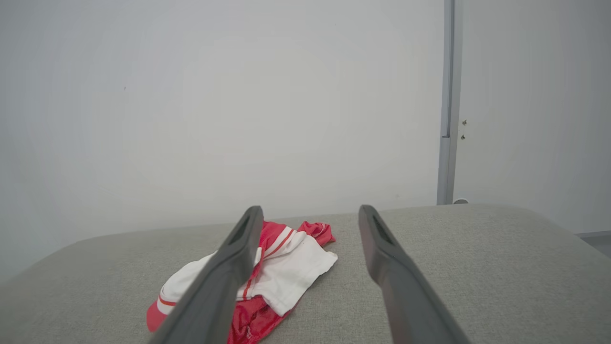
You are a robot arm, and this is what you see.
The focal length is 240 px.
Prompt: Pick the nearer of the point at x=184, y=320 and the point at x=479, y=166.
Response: The point at x=184, y=320, I think.

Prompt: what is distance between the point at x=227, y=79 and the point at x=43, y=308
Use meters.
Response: Just about 0.548 meters.

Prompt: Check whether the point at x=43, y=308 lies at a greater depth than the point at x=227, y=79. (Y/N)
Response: N

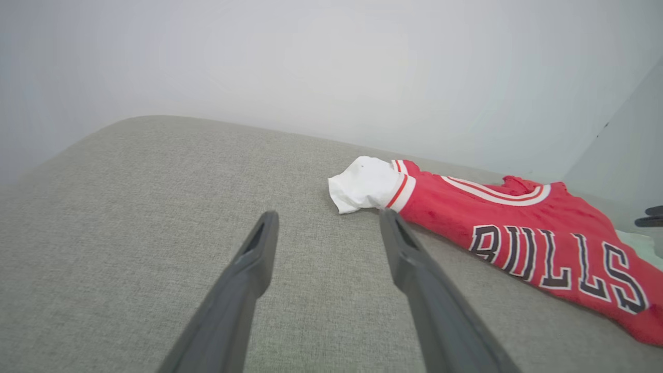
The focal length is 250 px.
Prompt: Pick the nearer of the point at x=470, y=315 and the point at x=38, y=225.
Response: The point at x=470, y=315, I think.

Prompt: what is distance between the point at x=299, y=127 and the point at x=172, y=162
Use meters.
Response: Just about 0.327 meters.

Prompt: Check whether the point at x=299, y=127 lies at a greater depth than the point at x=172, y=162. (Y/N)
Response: Y

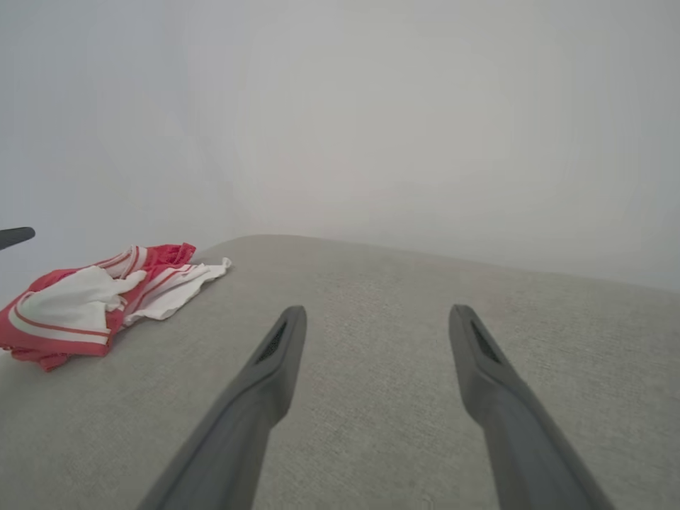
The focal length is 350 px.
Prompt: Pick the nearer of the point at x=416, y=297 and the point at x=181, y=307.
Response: The point at x=416, y=297, I think.

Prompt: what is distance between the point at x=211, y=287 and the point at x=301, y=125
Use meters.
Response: Just about 0.368 meters.

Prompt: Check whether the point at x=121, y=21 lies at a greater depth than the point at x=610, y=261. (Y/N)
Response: Y

